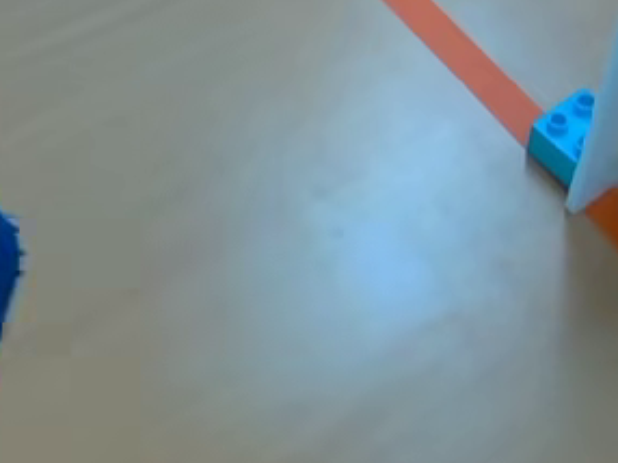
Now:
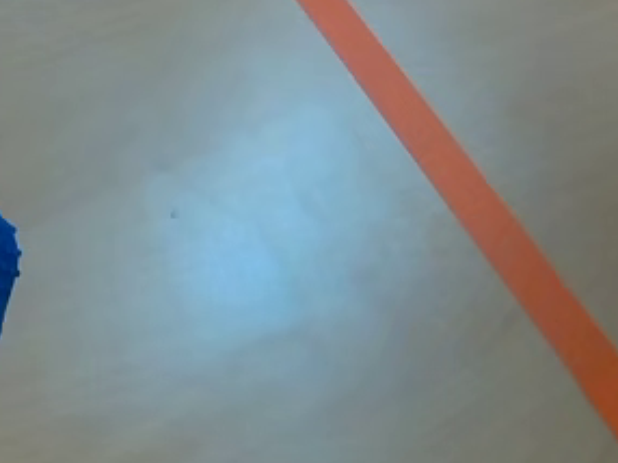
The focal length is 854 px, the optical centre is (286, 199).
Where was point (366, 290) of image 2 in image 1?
[504, 277]
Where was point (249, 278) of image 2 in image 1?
[404, 277]
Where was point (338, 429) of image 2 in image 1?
[493, 395]
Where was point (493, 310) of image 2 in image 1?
out of view
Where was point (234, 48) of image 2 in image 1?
[366, 83]
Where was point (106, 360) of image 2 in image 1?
[297, 356]
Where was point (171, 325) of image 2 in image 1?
[345, 323]
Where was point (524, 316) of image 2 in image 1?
out of view
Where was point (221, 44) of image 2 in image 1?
[355, 81]
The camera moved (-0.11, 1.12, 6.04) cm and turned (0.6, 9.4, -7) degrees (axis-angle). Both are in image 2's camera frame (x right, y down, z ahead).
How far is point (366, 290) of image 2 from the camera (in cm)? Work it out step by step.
In image 1: (504, 277)
Lens distortion: small
With the camera's turn undone = (504, 277) rotated by (-0.6, -9.4, 7) degrees = (349, 301)
Shift in x = 349 − 366 = -17 px
Pixels from centre = 349 − 286 = 63 px
Depth = (focal length × move right − pixels from centre × move ahead) ÷ shift = (854 × (-0.11) − 63 × 6.04) ÷ (-17) = (-93.94 − 380.52) ÷ (-17) = -474.46 ÷ (-17) = 27.9 cm
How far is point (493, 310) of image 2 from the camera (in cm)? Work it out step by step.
In image 1: out of view, so can't triangulate
Estimated depth ≈ 28.9 cm
